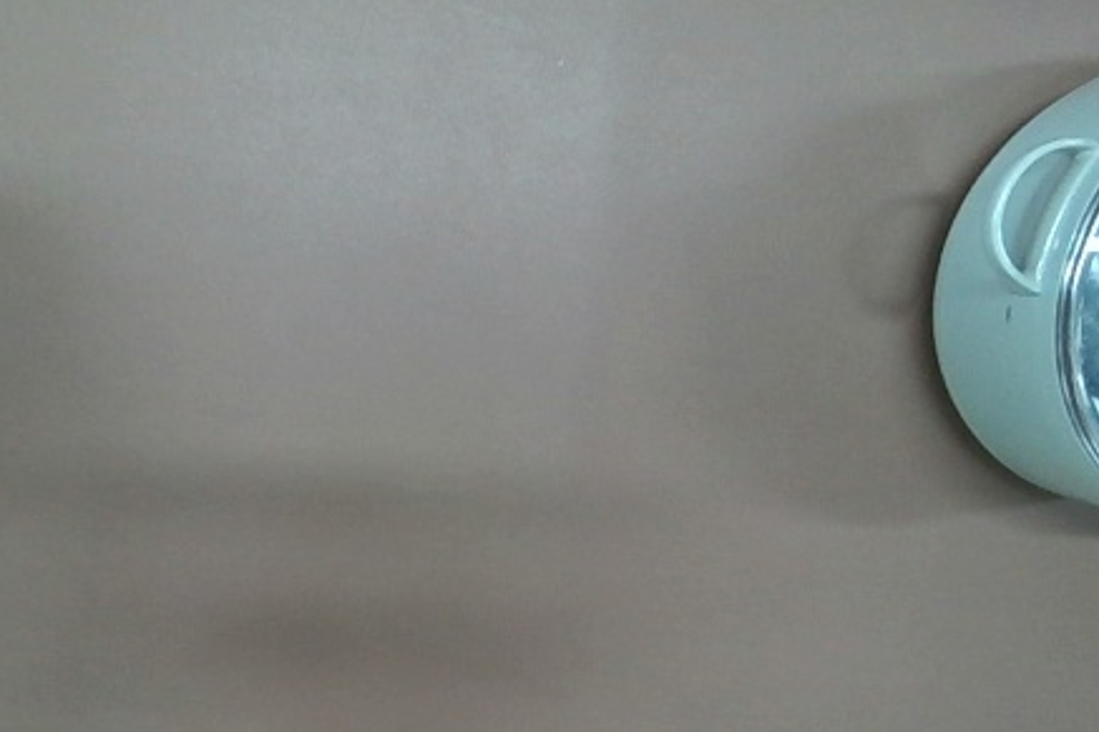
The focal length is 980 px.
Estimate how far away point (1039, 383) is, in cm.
49.3
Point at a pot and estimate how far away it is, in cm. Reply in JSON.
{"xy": [1017, 315], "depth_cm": 49.1}
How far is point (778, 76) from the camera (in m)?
0.554
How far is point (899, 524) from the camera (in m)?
0.613
